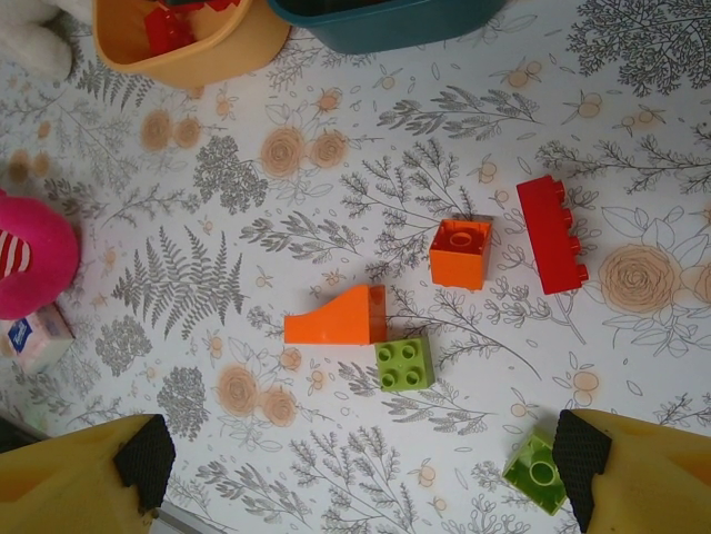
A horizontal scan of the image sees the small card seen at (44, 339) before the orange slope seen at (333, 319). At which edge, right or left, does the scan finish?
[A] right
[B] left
A
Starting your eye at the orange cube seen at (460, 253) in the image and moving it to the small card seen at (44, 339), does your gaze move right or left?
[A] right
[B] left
B
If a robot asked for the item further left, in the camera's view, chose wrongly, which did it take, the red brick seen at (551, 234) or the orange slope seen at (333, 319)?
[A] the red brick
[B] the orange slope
A
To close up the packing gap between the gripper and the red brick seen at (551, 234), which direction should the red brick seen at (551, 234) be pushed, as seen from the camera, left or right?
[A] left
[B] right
A
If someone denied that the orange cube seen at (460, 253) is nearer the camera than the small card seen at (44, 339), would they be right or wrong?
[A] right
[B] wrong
B
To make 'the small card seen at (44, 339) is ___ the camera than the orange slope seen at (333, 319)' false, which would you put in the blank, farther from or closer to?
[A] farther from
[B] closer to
B
